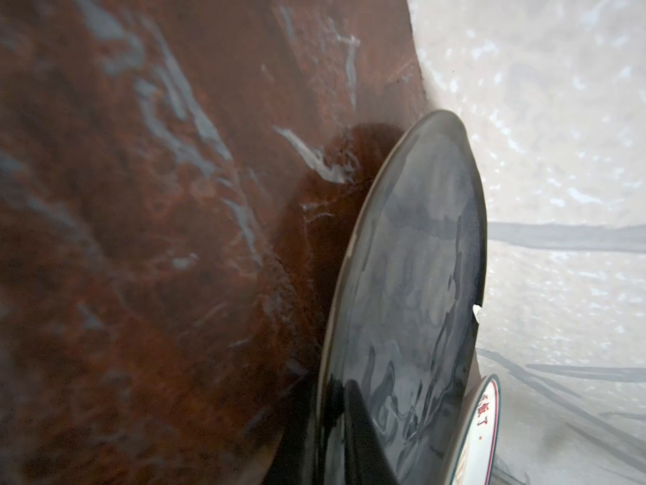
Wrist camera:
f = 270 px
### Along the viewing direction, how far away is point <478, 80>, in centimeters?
15.3

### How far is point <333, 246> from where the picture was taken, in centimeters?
10.2

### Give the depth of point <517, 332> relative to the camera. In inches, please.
11.3

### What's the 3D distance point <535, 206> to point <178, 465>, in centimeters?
23.1

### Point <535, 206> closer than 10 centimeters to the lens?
no

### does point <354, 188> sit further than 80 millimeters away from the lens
yes

